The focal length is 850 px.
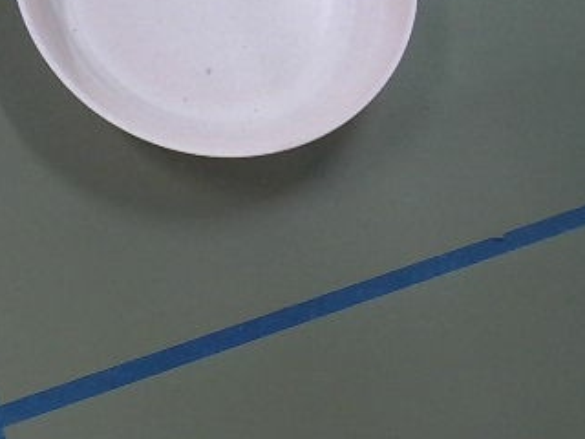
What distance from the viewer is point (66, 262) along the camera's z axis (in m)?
0.398

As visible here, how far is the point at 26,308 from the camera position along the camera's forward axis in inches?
15.28

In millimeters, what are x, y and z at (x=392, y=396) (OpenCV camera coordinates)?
(49, 87, 416)

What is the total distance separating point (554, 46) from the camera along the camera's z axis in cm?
48.8

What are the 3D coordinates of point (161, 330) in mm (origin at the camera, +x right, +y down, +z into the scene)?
(-62, 53, 399)

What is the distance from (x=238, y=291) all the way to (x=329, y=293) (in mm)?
46

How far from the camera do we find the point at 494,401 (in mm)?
427

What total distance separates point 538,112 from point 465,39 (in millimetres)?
56

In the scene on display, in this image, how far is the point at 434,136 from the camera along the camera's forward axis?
0.458 m

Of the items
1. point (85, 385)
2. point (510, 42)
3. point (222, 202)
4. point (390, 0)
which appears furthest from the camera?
point (510, 42)

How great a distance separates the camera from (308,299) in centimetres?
42.0

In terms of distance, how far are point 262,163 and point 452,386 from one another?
14.7 centimetres

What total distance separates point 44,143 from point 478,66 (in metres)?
0.233

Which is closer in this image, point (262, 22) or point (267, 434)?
point (267, 434)

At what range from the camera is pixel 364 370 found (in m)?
0.416

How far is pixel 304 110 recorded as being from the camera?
43.5 cm

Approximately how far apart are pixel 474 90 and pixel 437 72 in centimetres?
2.2

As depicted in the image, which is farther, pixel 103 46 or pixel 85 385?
pixel 103 46

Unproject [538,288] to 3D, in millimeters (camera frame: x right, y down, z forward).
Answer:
(126, 36, 448)

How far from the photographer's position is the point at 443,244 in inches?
17.45

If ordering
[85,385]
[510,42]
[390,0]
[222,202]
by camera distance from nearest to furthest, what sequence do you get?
1. [85,385]
2. [222,202]
3. [390,0]
4. [510,42]

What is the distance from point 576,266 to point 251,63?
0.199m

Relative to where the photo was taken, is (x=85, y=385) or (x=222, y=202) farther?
(x=222, y=202)
